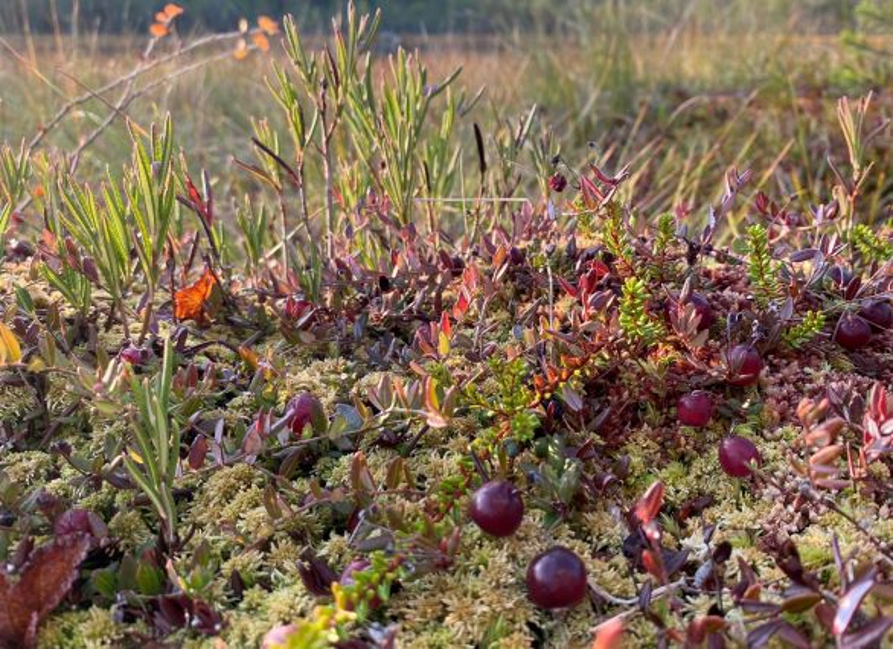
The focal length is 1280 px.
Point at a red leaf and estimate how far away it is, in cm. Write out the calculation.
Pixel: (852, 602)
Edges: (834, 634), (873, 569)
Apparent size = √((873 - 834)² + (634 - 569)²) = 76 px
Actual size ≈ 1.5 cm
Depth = focal length × actual size / apparent size = 1280 × 1.5 / 76 = 25.3 cm
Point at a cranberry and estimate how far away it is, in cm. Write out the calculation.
Pixel: (556, 579)
Edges: (537, 605), (575, 555)
Apparent size = √((575 - 537)² + (605 - 555)²) = 63 px
Actual size ≈ 1.3 cm
Depth = focal length × actual size / apparent size = 1280 × 1.3 / 63 = 26.4 cm
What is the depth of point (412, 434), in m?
0.329
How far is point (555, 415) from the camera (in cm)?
32.7
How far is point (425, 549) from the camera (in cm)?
27.7
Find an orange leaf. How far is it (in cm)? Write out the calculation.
Pixel: (195, 299)
Edges: (182, 319), (212, 273)
Apparent size = √((212 - 182)² + (319 - 273)²) = 55 px
Actual size ≈ 1.7 cm
Depth = focal length × actual size / apparent size = 1280 × 1.7 / 55 = 39.6 cm
